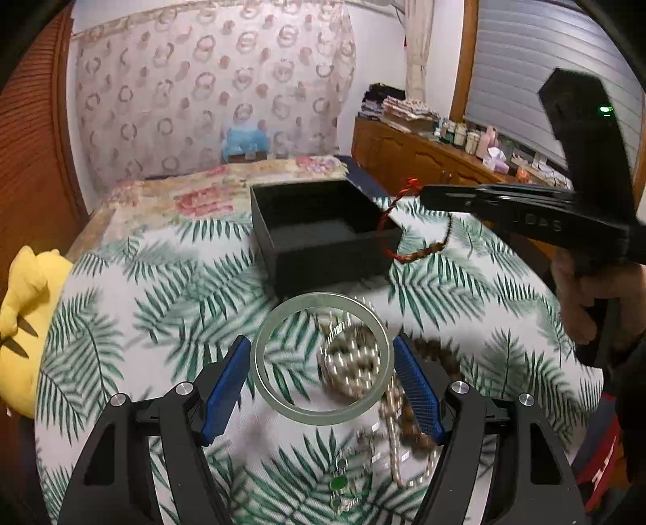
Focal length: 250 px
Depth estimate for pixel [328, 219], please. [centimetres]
33.1 centimeters
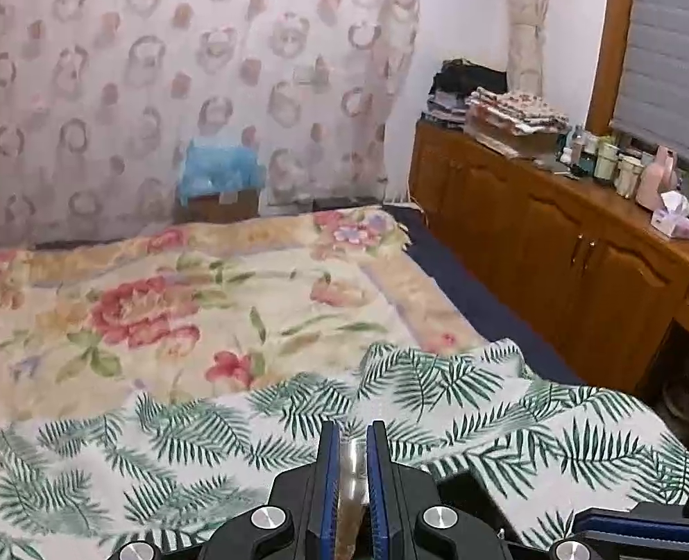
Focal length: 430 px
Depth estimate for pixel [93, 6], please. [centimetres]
124.6 centimeters
